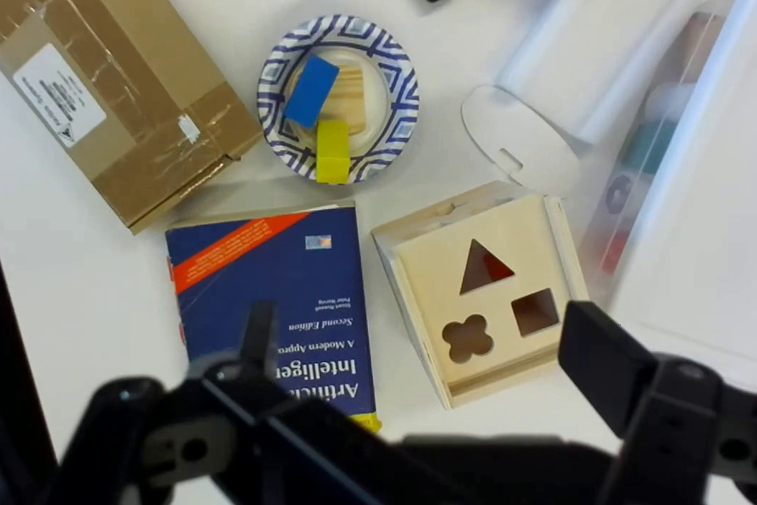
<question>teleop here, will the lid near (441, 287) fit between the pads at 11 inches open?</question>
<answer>Yes</answer>
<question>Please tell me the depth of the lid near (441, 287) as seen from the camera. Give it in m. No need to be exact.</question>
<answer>Around 0.43 meters.</answer>
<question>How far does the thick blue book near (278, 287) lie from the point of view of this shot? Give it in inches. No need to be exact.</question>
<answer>Approximately 20 inches.</answer>
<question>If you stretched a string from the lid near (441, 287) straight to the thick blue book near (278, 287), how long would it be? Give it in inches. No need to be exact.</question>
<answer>Somewhere around 7 inches.</answer>
